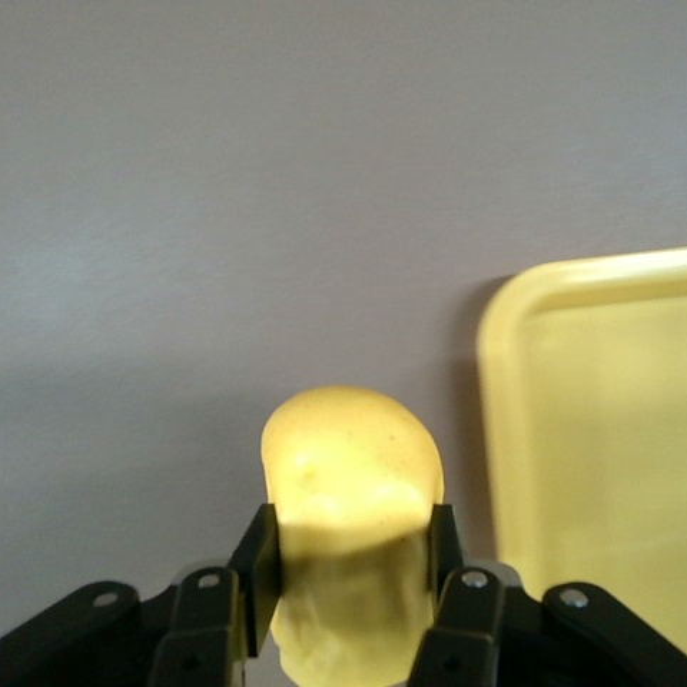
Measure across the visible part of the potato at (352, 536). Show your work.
True size ≈ 4.1 cm
Edge pixels: (278, 541), (429, 532)
Size in pixels = sqrt((429 - 278)^2 + (541 - 532)^2) = 151 px
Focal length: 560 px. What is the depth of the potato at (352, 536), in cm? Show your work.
Depth = focal length * true size / size in pixels = 560 * 4.1 / 151 = 15.2 cm
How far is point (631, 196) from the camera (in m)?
0.268
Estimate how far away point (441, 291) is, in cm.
27.7
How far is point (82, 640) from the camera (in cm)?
9.8
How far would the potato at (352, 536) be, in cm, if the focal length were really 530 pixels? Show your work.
Depth = focal length * true size / size in pixels = 530 * 4.1 / 151 = 14.4 cm
